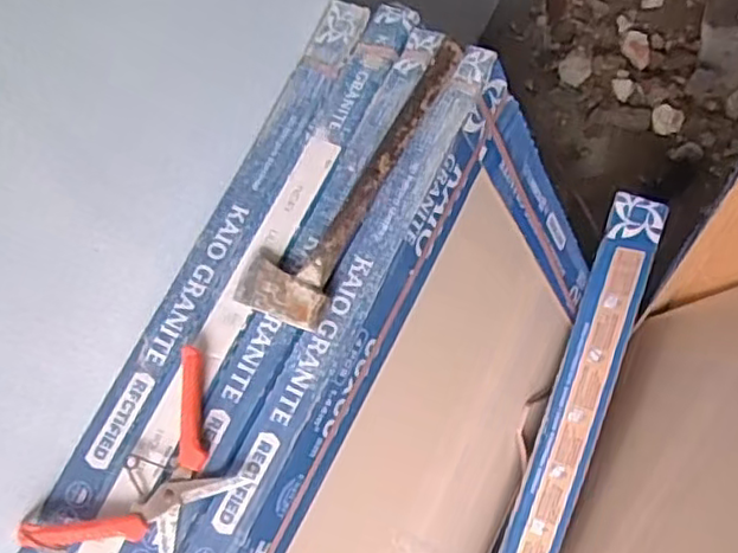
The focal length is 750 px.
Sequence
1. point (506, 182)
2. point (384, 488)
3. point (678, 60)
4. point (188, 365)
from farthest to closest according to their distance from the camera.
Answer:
point (678, 60), point (384, 488), point (506, 182), point (188, 365)

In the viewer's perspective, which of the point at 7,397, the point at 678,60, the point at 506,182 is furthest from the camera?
the point at 678,60

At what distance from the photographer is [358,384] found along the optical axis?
627 mm

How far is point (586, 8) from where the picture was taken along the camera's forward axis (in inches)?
50.62

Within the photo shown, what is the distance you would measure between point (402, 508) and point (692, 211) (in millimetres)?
660

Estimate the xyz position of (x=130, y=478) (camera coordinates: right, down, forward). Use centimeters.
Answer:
(-18.5, 15.7, 57.9)

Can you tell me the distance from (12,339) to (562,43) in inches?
41.51

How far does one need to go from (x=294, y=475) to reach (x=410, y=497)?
0.445 m

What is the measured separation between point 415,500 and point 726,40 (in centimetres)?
93.9

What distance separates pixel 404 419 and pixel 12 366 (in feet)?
2.030

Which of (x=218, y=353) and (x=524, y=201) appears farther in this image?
(x=524, y=201)

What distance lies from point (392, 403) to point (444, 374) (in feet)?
0.273

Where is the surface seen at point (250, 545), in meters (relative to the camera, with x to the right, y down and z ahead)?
(-0.093, 0.212, 0.581)

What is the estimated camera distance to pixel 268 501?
58.3 cm

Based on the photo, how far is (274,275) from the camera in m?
0.605

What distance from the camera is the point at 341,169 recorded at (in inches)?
25.37

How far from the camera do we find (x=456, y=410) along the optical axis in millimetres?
1032

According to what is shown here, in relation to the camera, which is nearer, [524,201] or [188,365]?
[188,365]

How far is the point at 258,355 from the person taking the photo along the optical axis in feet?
1.987

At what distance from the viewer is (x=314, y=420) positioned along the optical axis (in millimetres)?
596

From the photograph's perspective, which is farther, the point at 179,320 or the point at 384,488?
the point at 384,488

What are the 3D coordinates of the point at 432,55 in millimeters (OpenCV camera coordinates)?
(56, -192, 661)

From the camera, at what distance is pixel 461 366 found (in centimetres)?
103.6
